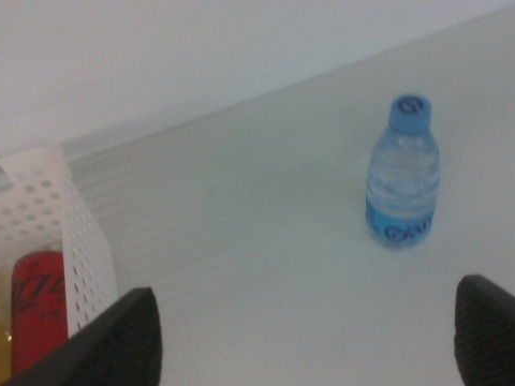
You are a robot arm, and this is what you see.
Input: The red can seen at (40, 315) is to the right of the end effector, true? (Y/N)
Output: N
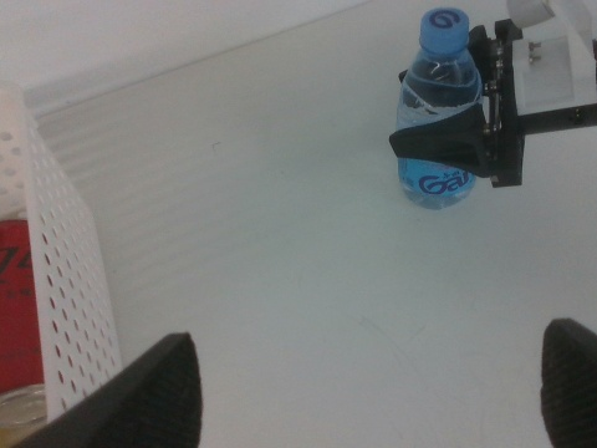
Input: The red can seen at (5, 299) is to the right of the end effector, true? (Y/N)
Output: N
